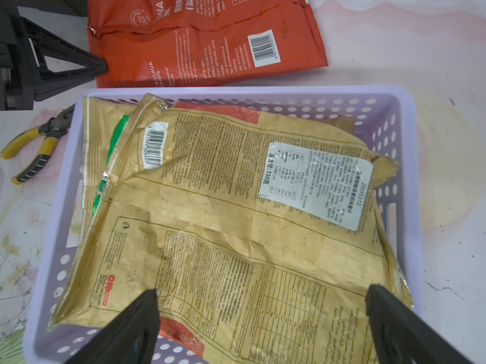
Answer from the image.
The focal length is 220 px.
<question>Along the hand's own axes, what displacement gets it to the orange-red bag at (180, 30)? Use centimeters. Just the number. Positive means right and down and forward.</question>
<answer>-11.5, -11.3, 29.8</answer>
